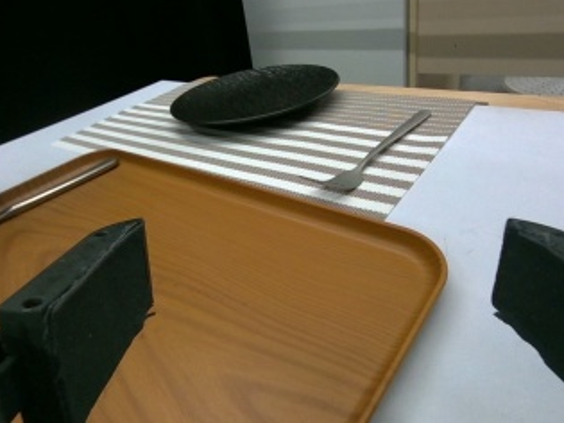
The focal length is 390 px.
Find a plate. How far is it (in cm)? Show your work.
Position in the image: (253, 95)
Opposite edges: (170, 111), (339, 78)
Size in the image = √((339 - 170)² + (111 - 78)²) = 172 px
True size ≈ 20.3 cm
Distance from the camera = focal length · true size / size in the image = 390 · 20.3 / 172 = 46.0 cm
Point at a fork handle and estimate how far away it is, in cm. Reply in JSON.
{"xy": [419, 117], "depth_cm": 38.1}
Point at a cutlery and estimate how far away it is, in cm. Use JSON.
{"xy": [346, 181], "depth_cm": 30.2}
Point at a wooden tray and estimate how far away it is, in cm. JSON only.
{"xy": [298, 284], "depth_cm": 21.7}
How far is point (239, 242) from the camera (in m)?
0.256
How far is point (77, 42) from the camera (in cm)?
109.7
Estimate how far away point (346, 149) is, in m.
0.351
